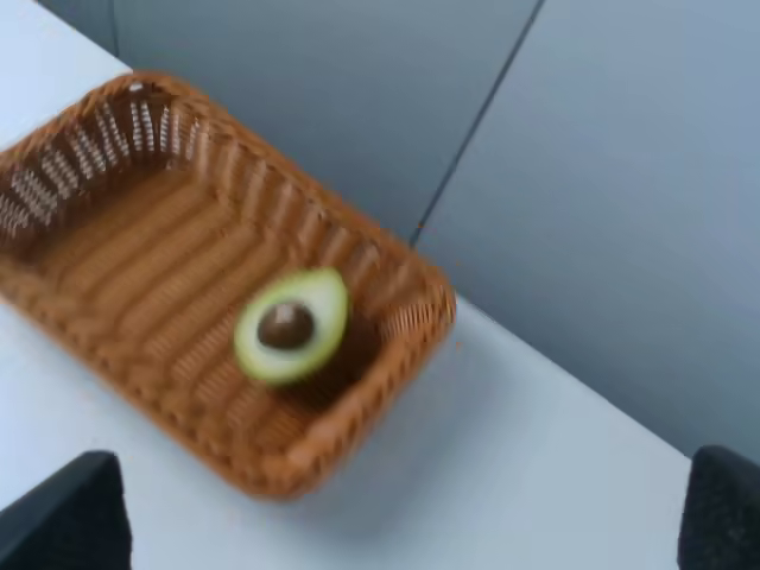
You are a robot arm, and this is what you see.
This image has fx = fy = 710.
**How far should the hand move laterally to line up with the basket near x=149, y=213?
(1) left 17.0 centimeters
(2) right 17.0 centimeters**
1

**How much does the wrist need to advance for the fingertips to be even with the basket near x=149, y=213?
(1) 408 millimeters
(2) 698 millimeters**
1

